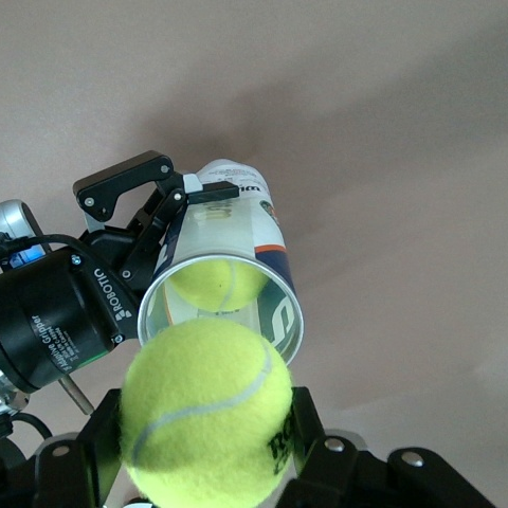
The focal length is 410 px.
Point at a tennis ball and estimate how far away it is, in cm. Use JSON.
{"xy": [205, 402], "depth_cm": 12.6}
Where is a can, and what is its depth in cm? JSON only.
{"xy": [236, 230], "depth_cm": 20.9}
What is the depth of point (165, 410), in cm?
12.6
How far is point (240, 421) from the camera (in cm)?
12.4
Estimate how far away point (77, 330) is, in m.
0.230
